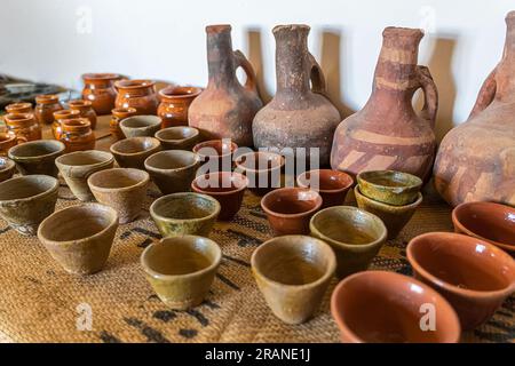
From the viewpoint of this photo, the narrow-necked clay jug near x=391, y=114 is 101.4 centimetres away.
